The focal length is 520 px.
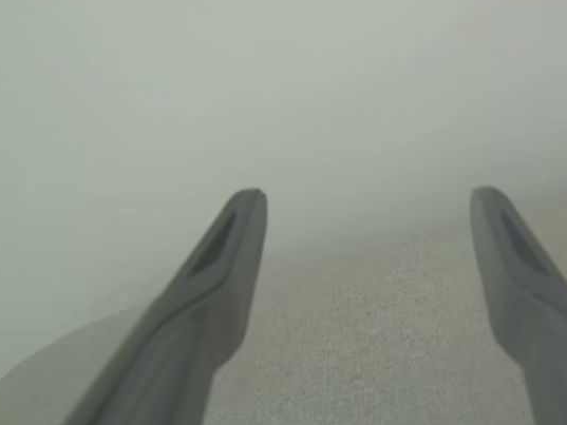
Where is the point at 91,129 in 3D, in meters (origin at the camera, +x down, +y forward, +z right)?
(-0.082, 0.536, -0.182)

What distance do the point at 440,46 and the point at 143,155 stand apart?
0.31m

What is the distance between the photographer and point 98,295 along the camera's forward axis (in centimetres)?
65.6

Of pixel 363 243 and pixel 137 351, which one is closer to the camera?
pixel 137 351

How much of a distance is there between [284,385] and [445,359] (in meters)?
0.09

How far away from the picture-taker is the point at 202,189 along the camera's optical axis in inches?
22.04

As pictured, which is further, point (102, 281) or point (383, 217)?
point (102, 281)

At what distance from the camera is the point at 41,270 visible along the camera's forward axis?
642 millimetres

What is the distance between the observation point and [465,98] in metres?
0.47

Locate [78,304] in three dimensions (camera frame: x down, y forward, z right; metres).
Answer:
(0.105, 0.666, -0.234)

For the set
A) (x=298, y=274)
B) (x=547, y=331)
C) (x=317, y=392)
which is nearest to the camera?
(x=547, y=331)

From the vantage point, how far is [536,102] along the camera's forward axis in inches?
18.29

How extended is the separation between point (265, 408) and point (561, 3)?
0.41m

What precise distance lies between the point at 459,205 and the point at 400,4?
0.726 ft

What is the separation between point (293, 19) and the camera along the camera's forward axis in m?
0.45

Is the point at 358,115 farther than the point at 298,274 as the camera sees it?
Yes

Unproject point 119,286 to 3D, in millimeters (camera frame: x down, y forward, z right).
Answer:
(82, 645, -182)

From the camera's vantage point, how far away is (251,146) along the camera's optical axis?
52.5cm

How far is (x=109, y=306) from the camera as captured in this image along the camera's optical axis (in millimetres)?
663

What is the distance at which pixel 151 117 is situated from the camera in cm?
52.1

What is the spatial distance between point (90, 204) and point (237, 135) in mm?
178

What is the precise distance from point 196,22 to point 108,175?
0.620 ft

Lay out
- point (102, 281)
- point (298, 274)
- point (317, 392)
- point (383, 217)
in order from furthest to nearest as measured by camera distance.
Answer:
point (102, 281) > point (383, 217) > point (298, 274) > point (317, 392)
